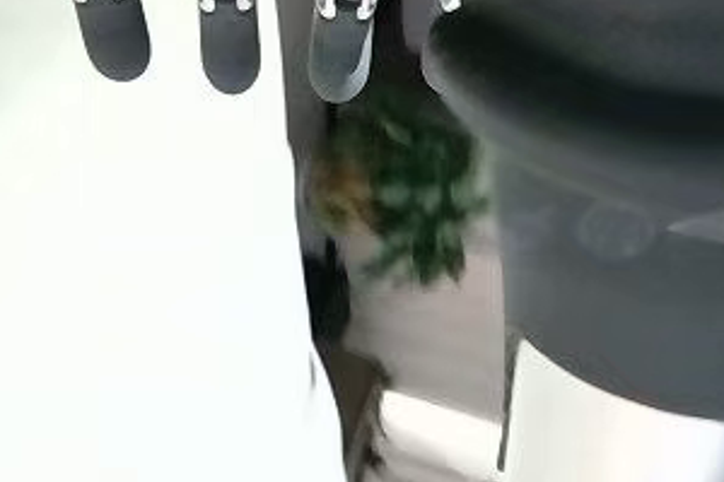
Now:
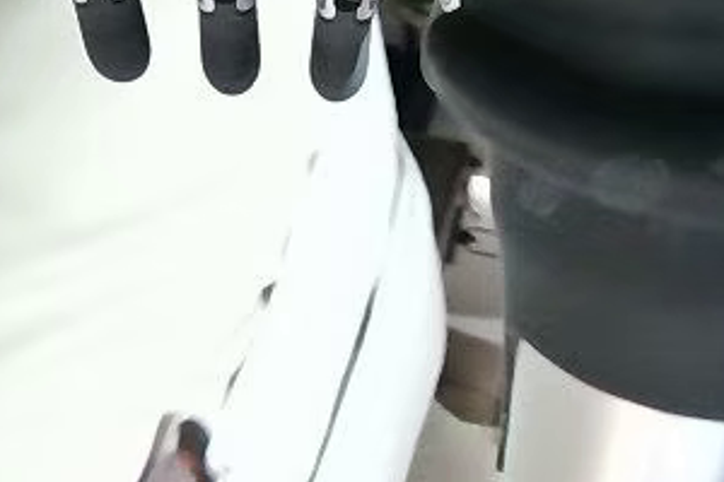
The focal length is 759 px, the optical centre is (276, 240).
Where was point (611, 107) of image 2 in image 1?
on the gripper
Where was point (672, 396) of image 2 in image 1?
on the gripper
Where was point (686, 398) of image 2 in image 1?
on the gripper
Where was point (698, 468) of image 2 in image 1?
on the gripper
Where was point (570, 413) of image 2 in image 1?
on the gripper
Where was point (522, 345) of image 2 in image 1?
on the gripper
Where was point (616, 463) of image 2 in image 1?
on the gripper
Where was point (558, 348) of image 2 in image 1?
on the gripper
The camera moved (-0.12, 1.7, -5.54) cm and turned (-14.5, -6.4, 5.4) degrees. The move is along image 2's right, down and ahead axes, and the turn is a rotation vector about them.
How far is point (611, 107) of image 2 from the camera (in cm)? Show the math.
Match in image 1: it moves with the camera, so can't triangulate
Estimated depth ~ 5.6 cm
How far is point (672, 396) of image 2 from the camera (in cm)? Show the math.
Match in image 1: it moves with the camera, so can't triangulate
Estimated depth ~ 6.3 cm
